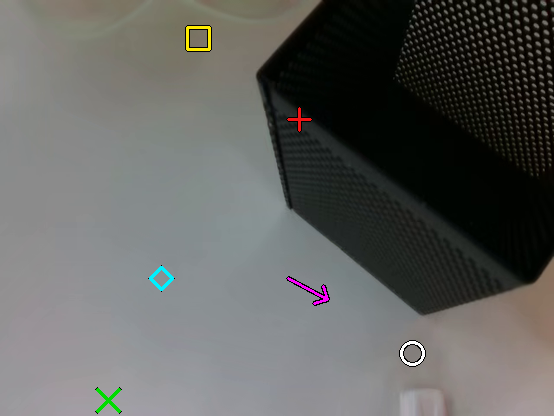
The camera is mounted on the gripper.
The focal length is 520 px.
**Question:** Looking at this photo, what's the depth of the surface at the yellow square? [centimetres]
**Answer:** About 24 cm

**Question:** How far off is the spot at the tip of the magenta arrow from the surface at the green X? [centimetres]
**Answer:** About 9 cm

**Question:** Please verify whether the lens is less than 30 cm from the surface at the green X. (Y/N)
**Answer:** Y

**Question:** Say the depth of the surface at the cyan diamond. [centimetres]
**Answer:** About 21 cm

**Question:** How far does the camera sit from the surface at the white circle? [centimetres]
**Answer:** About 20 cm

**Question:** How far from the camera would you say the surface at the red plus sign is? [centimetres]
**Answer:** About 12 cm

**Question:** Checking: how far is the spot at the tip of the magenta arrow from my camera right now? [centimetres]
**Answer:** About 21 cm

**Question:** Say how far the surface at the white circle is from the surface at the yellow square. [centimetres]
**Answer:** About 17 cm

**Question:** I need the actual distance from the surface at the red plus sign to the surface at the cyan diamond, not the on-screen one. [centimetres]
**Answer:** About 12 cm

